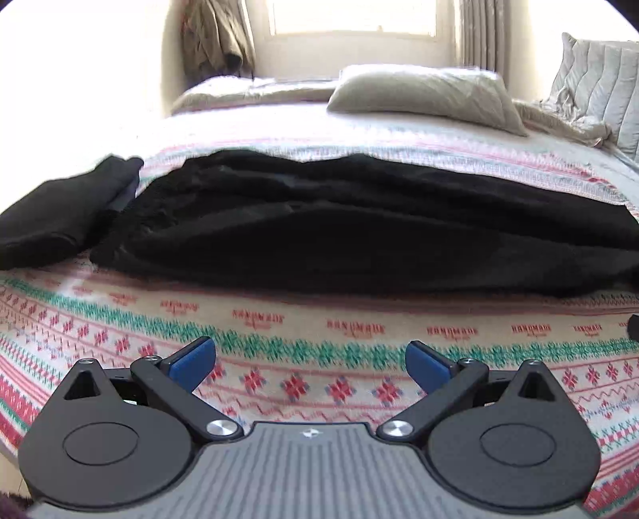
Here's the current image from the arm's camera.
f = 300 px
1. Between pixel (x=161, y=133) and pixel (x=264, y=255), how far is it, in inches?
Around 30.1 inches
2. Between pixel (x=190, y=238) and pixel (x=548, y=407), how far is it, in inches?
Around 9.8 inches
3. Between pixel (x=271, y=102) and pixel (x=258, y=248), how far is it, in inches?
Around 40.3 inches
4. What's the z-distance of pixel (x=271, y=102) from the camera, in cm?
Around 101.5 centimetres
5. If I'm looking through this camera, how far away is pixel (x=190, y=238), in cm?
Around 23.1 centimetres
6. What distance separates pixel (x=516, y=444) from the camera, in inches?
Around 1.8 inches
